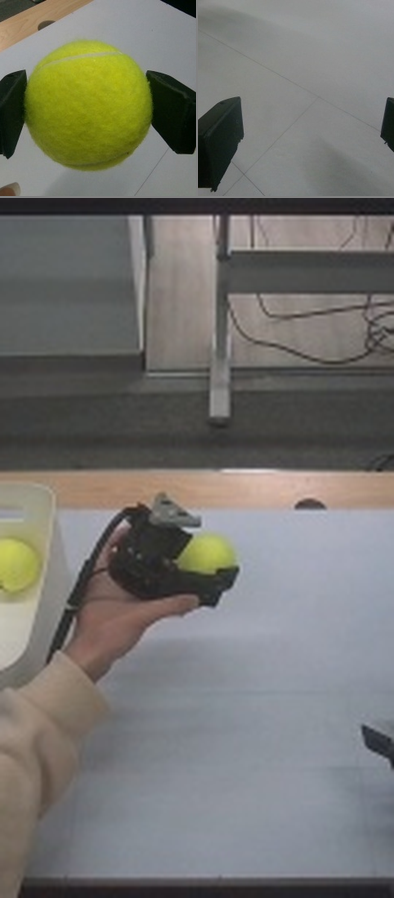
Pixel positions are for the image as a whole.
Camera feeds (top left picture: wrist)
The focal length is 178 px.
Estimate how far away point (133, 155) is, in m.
0.229
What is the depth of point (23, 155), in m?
0.221
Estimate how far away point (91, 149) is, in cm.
6.3
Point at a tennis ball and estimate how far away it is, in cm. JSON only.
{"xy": [88, 104], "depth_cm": 6.0}
